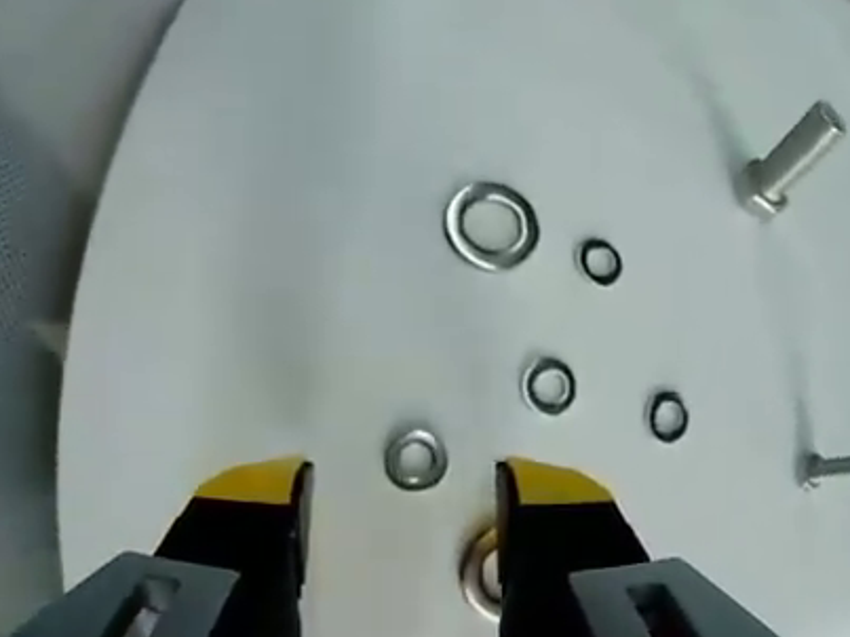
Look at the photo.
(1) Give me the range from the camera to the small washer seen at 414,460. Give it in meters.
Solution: Around 0.125 m.
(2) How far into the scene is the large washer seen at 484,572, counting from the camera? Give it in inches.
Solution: Around 4.3 in.
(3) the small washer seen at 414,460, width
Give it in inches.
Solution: Around 0.7 in.
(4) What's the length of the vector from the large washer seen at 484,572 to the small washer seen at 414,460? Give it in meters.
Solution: Around 0.042 m.
